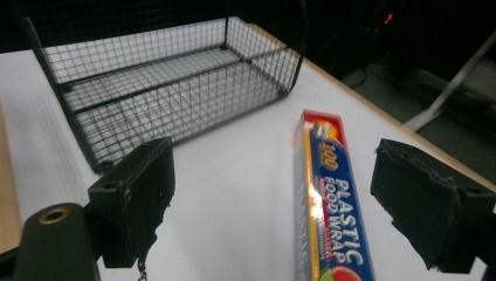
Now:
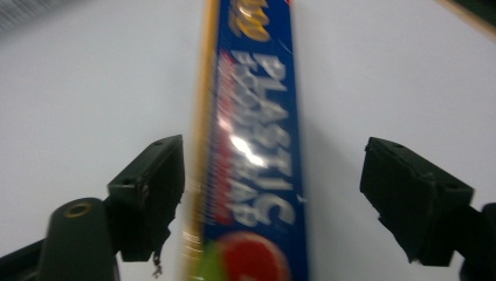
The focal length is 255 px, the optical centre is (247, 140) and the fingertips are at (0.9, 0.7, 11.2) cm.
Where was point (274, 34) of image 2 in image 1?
[340, 164]
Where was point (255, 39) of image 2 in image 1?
[331, 166]
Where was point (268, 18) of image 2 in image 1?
[336, 155]
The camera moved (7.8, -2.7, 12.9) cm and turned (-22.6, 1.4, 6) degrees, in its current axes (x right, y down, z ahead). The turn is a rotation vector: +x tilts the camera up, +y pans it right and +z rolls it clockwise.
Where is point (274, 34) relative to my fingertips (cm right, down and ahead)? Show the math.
Same point in image 1: (340, 164)
Lens distortion: small
Without the rotation = (340, 164) rotated by (22.6, -1.4, -6) degrees = (334, 51)
Shift in x = 334 - 274 = 60 px
Pixels from centre = 334 - 247 = 87 px
Depth = (focal length · move right - pixels from centre · move ahead) / shift = (255 · 7.8 - 87 · 12.9) / 60 = (1989 - 1122.3) / 60 = 866.7 / 60 = 14.4 cm
Right of the camera = (x - centre x) · depth / focal length = (274 - 247) · 14.4 / 255 = 1.5 cm
Down from the camera = (y - centre y) · depth / focal length = (34 - 140) · 14.4 / 255 = -6.0 cm
Offset = (right, down, depth) - fingertips = (1.5, -6.0, 14.4) - (0.9, 0.7, 11.2) = (0.6, -6.7, 3.2) cm
Between the fingers? no
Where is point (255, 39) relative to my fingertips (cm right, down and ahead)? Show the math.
Same point in image 1: (331, 166)
Lens distortion: small
Without the rotation = (331, 166) rotated by (22.6, -1.4, -6) degrees = (325, 54)
Shift in x = 325 - 255 = 70 px
Pixels from centre = 325 - 247 = 78 px
Depth = (focal length · move right - pixels from centre · move ahead) / shift = (255 · 7.8 - 78 · 12.9) / 70 = (1989 - 1006.2) / 70 = 982.8 / 70 = 14.0 cm
Right of the camera = (x - centre x) · depth / focal length = (255 - 247) · 14.0 / 255 = 0.4 cm
Down from the camera = (y - centre y) · depth / focal length = (39 - 140) · 14.0 / 255 = -5.5 cm
Offset = (right, down, depth) - fingertips = (0.4, -5.5, 14.0) - (0.9, 0.7, 11.2) = (-0.5, -6.2, 2.8) cm
Between the fingers? no
